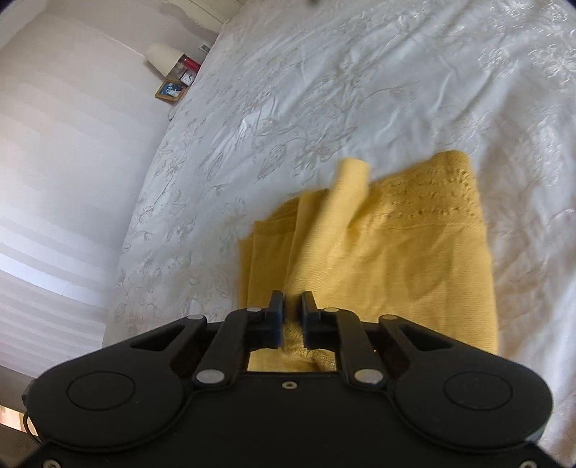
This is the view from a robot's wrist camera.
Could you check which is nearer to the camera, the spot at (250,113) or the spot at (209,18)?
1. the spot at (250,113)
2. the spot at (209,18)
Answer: 1
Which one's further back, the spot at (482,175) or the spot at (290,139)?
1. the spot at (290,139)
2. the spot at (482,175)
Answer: 1
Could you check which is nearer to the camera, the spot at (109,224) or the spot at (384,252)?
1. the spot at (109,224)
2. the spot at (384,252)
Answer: 2
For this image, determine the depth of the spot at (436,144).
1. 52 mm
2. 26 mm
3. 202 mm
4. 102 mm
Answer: 3
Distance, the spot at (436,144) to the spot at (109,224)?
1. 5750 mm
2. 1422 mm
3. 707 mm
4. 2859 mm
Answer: 2
